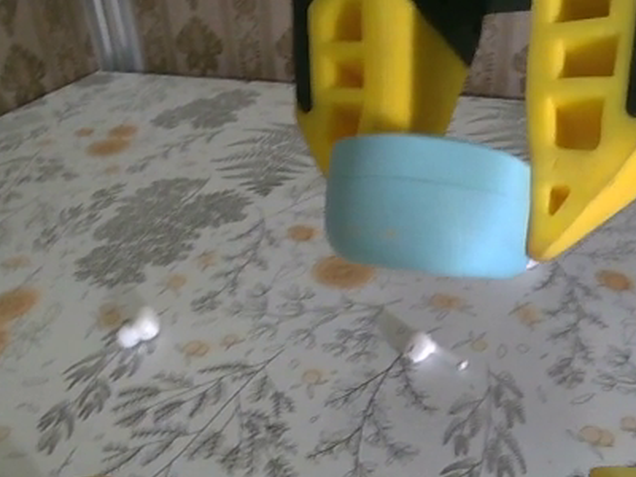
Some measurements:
Looking at this photo, would you say the table located at (x=16, y=263) is nearer to the camera than pixel (x=458, y=134)?
[A] No
[B] Yes
B

In this image, which is closer: pixel (x=29, y=380) or the case located at (x=430, y=205)?
[A] pixel (x=29, y=380)
[B] the case located at (x=430, y=205)
B

Looking at this photo, what's the depth of pixel (x=503, y=54)?
[A] 67.8 cm
[B] 36.7 cm
A

